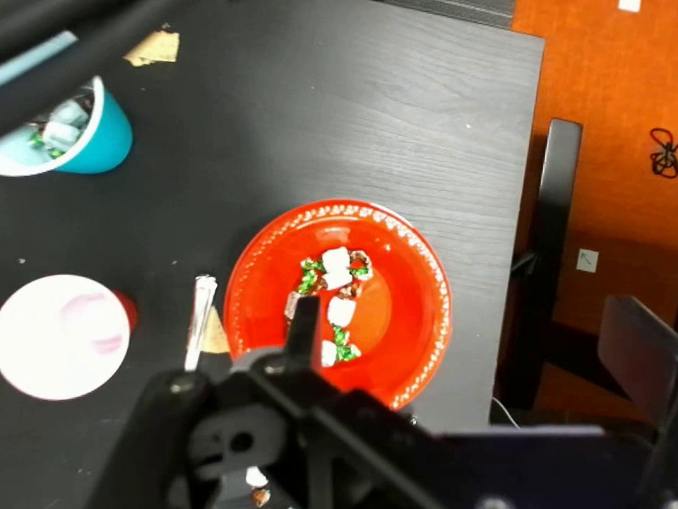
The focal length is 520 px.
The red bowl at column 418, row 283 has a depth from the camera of 16.5 in.
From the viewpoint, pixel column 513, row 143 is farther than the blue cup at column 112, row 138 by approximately 3.5 in.
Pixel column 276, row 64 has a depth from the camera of 17.6 in.
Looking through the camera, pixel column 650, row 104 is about 50.4 in away.
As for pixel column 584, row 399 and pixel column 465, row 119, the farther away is pixel column 584, row 399.
